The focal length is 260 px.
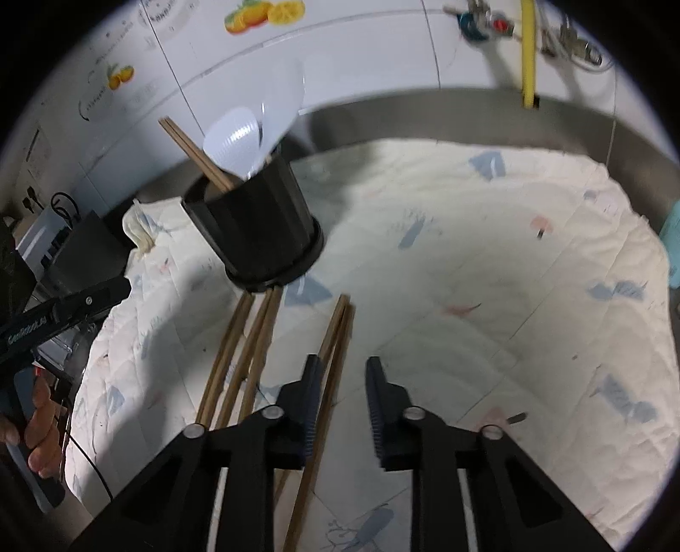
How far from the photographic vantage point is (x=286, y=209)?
0.207 meters

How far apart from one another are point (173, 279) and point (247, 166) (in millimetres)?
197

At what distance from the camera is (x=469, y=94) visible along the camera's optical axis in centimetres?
21.3

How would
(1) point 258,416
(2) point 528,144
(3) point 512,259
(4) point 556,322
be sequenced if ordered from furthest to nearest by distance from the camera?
(2) point 528,144 > (3) point 512,259 > (4) point 556,322 > (1) point 258,416

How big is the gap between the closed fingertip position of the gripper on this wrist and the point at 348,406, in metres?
0.052

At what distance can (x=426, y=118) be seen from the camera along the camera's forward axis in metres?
0.249

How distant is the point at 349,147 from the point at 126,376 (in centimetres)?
40.2

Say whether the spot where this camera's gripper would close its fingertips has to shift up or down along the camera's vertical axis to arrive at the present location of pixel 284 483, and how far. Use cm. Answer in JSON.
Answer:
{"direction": "down", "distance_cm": 9.1}

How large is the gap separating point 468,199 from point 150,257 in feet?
1.660

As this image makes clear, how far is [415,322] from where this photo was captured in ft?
0.617

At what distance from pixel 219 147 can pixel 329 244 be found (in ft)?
0.517

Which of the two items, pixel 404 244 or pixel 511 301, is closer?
pixel 511 301

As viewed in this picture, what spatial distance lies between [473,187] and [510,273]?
12.3cm

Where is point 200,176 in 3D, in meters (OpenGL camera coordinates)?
(-0.143, 0.118, -0.218)

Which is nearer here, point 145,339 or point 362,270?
point 362,270

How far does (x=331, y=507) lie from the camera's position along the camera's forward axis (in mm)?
122

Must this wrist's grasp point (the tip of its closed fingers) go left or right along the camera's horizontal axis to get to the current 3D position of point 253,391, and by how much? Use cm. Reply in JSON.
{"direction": "left", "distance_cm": 6.9}

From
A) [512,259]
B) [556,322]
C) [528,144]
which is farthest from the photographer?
[528,144]

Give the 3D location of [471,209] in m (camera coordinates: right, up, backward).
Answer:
(0.135, 0.088, -0.238)

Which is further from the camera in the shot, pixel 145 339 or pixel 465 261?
pixel 145 339

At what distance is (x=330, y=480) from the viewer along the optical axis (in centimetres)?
13.4

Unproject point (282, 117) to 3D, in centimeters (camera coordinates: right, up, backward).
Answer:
(-4.9, 14.7, -17.8)

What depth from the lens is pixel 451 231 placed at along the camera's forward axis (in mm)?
229

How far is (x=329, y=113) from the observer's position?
255mm

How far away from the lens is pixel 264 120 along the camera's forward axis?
0.633 feet

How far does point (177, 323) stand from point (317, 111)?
29.7 cm

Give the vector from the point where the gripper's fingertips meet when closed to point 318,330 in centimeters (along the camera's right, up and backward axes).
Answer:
(-1.9, 0.7, -7.7)
